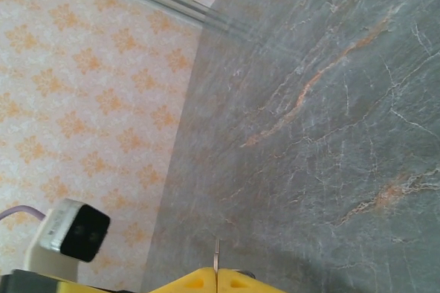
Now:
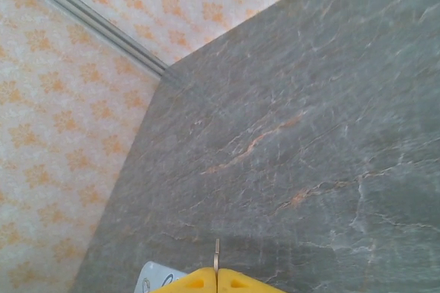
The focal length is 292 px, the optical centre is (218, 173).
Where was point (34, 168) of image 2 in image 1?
[88, 156]
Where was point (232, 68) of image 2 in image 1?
out of view
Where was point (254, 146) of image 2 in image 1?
[307, 95]
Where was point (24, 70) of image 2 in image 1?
[57, 54]
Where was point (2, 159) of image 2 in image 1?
[57, 152]
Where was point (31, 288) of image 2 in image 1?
[110, 273]
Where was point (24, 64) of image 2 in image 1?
[56, 47]
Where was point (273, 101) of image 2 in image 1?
[333, 8]
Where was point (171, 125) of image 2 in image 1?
[211, 82]
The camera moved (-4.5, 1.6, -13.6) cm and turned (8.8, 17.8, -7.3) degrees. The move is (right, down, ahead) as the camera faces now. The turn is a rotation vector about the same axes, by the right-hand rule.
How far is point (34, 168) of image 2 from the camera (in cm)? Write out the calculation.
Match in image 1: (88, 156)
Lens distortion: small
With the camera's turn undone = (88, 156) rotated by (-8.8, -17.8, 7.3) degrees = (-41, 176)
Shift in x = -41 − 34 = -75 px
Pixels from centre = -41 − 218 = -259 px
Depth = (focal length × move right − pixels from centre × move ahead) ÷ shift = (292 × (-4.5) − (-259) × (-13.6)) ÷ (-75) = (-1314 − 3522.4) ÷ (-75) = -4836.4 ÷ (-75) = 64.5 cm
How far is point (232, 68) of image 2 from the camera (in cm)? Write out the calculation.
Match in image 1: out of view, so can't triangulate
Estimated depth ≈ 50.5 cm
